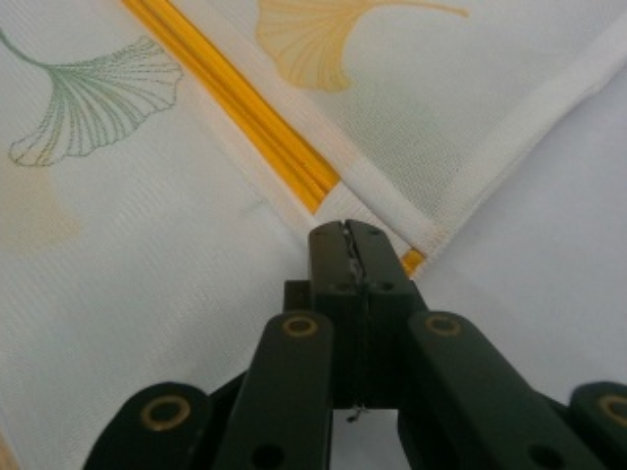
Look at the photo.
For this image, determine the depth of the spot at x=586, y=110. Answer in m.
around 0.126 m
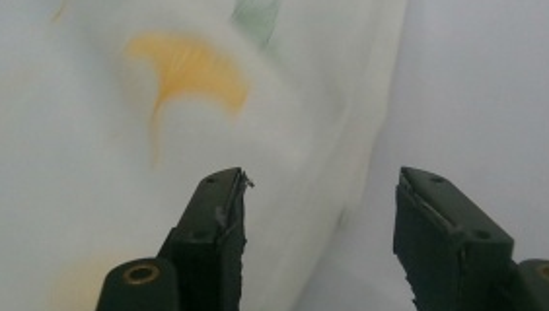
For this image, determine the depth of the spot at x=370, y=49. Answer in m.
around 0.217 m
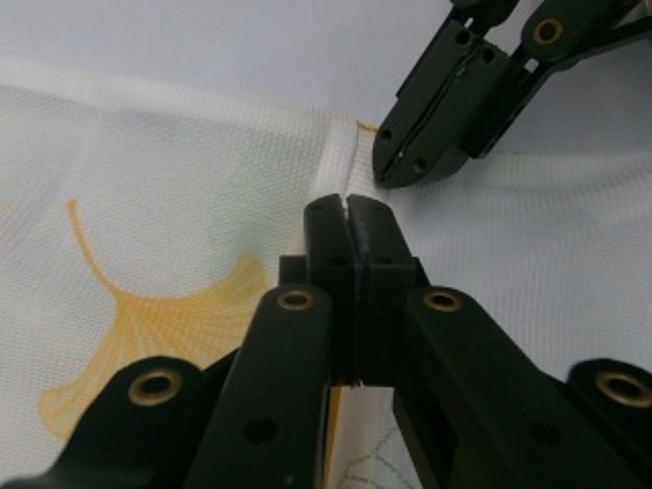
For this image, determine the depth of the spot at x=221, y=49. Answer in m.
around 0.148 m
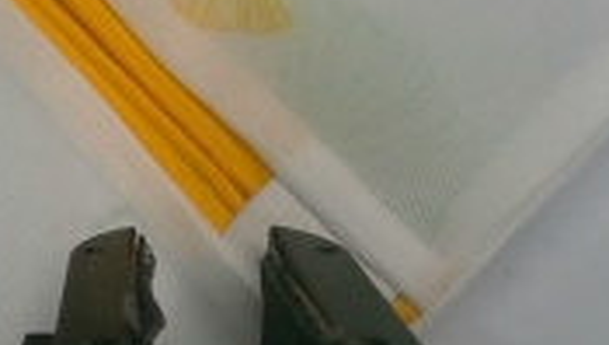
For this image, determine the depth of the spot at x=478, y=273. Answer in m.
around 0.121 m
